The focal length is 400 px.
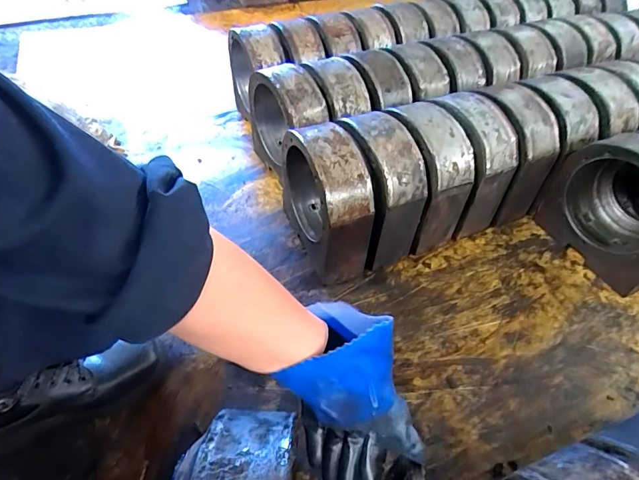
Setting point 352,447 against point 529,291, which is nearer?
point 352,447

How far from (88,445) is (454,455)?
511 mm

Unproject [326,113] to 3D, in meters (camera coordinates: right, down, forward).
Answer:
(0.014, -0.252, 0.803)

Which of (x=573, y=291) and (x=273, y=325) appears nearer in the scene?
(x=273, y=325)

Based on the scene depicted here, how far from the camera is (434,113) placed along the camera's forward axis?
745 millimetres

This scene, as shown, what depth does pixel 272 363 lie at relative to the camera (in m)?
0.335

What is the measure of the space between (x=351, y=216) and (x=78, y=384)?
0.452 m

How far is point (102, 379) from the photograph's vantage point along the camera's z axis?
0.562 meters

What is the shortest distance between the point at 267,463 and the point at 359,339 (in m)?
0.133

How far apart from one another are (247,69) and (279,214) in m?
0.373

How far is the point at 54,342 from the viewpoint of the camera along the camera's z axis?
452 mm

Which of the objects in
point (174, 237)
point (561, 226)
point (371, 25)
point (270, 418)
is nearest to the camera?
point (174, 237)

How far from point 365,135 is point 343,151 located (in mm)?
62

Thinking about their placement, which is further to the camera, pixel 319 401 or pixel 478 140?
pixel 478 140

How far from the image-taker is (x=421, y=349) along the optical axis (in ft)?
2.222

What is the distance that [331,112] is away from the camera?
814 mm

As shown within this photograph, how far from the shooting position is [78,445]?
1.833 ft

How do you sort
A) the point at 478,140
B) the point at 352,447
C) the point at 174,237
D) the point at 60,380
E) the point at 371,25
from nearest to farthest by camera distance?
the point at 174,237 → the point at 352,447 → the point at 60,380 → the point at 478,140 → the point at 371,25

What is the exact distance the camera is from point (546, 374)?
2.129ft

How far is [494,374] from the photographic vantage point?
0.648 metres

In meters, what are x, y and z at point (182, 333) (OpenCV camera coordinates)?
(-0.104, 0.071, 0.304)

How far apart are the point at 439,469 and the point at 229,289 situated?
440mm

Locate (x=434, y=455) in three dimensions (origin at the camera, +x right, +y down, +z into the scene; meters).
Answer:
(0.161, 0.299, 0.566)
